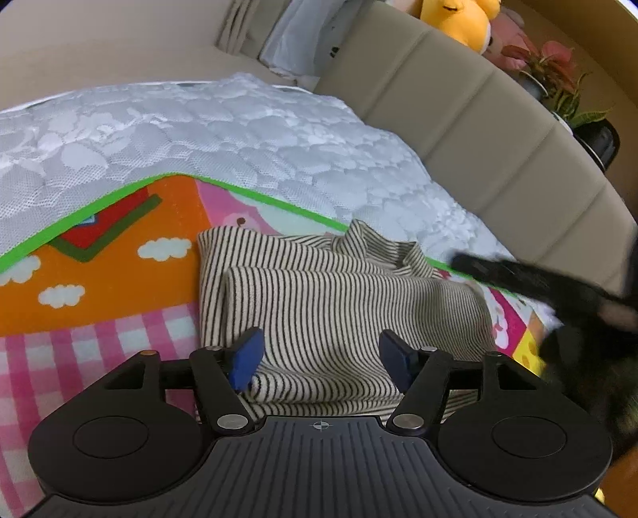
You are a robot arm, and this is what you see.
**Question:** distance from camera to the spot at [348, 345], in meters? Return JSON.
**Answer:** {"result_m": 0.172}

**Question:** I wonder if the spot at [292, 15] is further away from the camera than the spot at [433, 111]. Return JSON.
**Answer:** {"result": true}

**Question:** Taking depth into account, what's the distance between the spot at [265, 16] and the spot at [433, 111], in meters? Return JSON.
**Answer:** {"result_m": 1.046}

